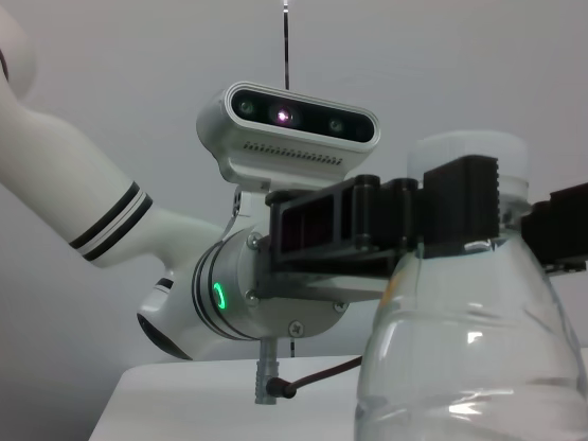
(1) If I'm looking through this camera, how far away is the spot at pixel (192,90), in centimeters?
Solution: 70.3 centimeters.
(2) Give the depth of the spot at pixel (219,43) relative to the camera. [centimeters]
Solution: 70.3 centimeters.
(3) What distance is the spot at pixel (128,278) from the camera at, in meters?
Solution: 0.714 meters.
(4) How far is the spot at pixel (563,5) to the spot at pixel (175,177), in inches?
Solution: 18.6 inches.
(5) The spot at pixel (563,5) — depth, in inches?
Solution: 28.5 inches.
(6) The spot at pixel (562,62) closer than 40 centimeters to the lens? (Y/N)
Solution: N.
